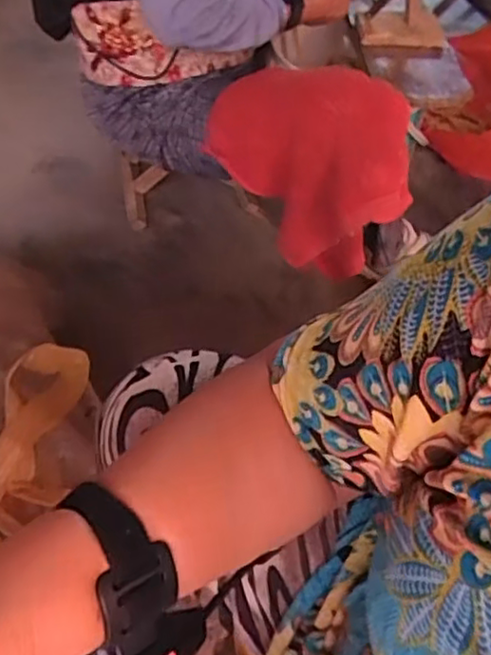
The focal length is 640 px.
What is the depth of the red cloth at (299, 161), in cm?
88.7
